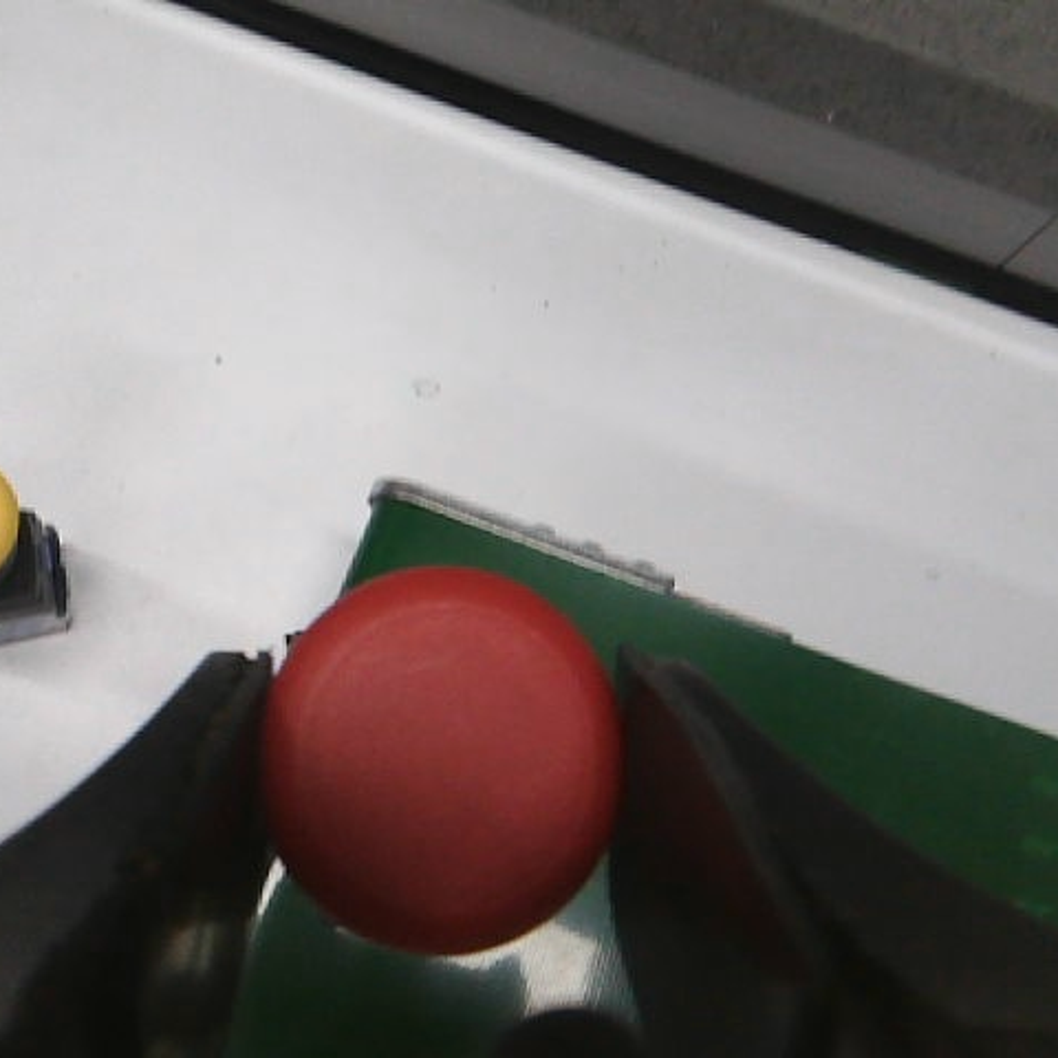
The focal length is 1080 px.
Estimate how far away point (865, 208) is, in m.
0.398
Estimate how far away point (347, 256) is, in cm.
38.0
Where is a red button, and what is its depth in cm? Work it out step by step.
Location: (439, 737)
Edges: (441, 569), (441, 953)
Apparent size = 953 − 569 = 384 px
Physical size ≈ 3.8 cm
Distance = focal length × physical size ÷ apparent size = 1080 × 3.8 ÷ 384 = 10.7 cm
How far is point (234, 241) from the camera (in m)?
0.378
